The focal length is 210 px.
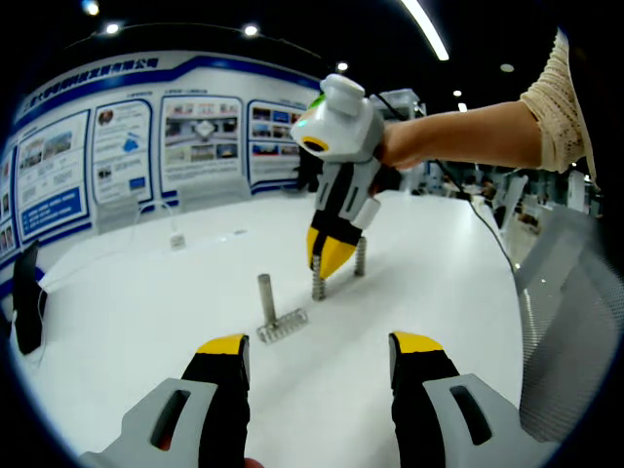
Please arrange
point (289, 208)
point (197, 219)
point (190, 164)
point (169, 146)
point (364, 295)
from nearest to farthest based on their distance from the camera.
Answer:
point (364, 295) → point (197, 219) → point (289, 208) → point (169, 146) → point (190, 164)

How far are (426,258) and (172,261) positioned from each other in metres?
0.487

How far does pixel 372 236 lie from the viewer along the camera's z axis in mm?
474

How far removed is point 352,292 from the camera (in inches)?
10.01

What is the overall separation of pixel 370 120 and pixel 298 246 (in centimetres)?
29.3

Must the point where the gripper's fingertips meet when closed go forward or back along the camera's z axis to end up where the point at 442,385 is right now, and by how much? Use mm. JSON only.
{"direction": "back", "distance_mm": 67}

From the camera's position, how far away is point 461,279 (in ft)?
0.855

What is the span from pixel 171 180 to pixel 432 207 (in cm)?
217.3

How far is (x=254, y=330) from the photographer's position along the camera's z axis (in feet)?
0.617

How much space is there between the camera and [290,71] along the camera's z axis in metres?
2.154

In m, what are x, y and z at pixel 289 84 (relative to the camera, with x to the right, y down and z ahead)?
(-0.358, -2.107, 2.221)

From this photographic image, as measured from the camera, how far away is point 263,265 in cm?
33.3

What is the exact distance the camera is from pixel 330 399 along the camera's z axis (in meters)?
0.115

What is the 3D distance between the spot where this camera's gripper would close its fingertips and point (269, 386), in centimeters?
6.7

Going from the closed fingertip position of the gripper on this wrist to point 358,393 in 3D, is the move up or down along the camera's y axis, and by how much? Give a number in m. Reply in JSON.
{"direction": "down", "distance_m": 0.055}

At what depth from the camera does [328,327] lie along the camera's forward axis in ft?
0.638

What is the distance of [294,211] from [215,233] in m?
0.351

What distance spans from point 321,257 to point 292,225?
0.353m

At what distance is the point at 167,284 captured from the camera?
0.257m

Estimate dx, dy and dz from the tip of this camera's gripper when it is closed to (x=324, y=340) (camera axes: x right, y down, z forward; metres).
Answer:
(0.005, 0.036, 0.060)

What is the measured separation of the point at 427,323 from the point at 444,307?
0.137 ft

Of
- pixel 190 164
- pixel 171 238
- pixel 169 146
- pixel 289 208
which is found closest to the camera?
pixel 171 238

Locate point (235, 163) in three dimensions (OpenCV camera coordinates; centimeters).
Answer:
(-89.1, -84.6, 207.5)

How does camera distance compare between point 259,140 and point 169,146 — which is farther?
point 259,140

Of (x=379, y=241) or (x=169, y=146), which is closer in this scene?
(x=379, y=241)

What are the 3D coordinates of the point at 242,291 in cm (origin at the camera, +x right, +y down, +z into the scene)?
(-9.7, 6.9, 25.6)

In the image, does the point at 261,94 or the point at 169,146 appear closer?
the point at 169,146
